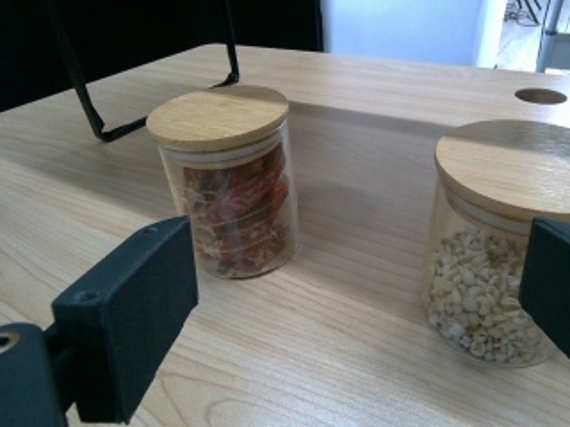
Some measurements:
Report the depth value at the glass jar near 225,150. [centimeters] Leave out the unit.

16.8

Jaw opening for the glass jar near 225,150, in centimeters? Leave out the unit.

6.0

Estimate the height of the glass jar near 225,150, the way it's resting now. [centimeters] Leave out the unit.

8.5

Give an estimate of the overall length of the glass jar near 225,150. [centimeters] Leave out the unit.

10.2

